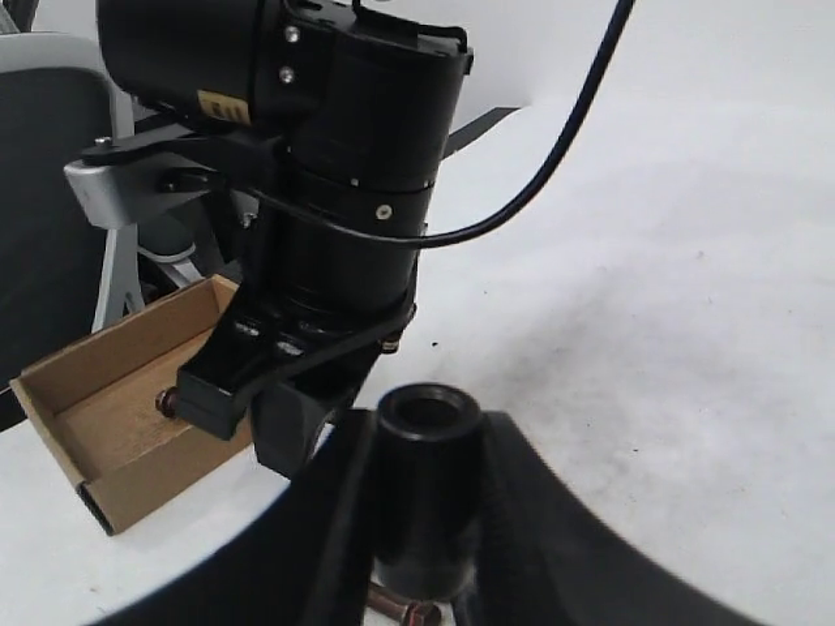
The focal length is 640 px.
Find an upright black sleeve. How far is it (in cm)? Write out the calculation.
Pixel: (429, 488)
Opposite edges: (414, 598), (434, 384)
Apparent size = √((434 - 414)² + (598 - 384)²) = 215 px
Physical size ≈ 3.6 cm
Distance from the camera = focal length · physical size / apparent size = 640 · 3.6 / 215 = 10.7 cm
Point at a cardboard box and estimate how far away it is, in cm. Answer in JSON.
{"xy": [116, 403], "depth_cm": 45.8}
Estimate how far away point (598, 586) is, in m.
0.065
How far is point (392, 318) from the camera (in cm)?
26.0
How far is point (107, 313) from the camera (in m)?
0.805
